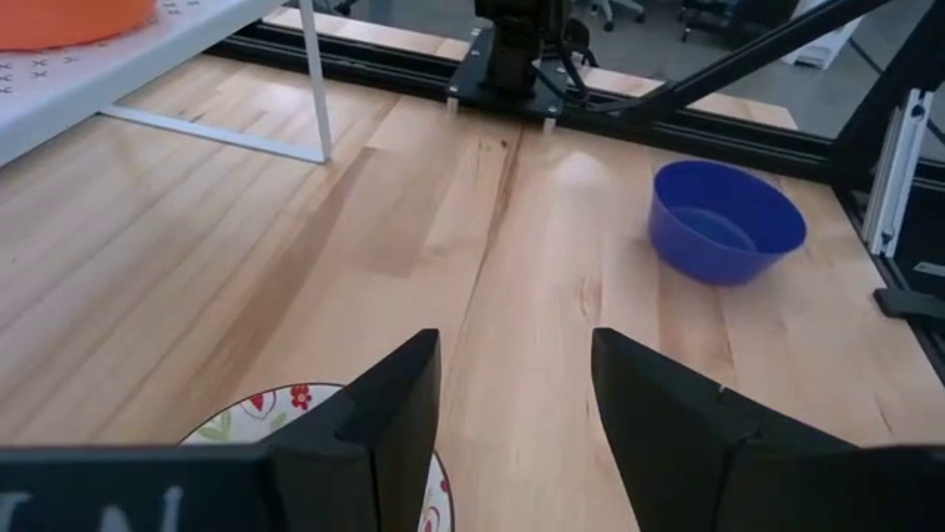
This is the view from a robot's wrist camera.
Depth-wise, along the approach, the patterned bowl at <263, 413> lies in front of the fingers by 7.9 cm.
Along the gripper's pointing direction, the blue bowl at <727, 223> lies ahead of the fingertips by 32.0 cm.
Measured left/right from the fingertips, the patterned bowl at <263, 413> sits 10.4 cm left.
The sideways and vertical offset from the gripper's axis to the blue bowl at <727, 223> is 21.4 cm right and 5.1 cm down.
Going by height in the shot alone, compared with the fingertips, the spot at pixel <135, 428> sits lower.
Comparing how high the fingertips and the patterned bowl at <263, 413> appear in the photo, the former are higher.
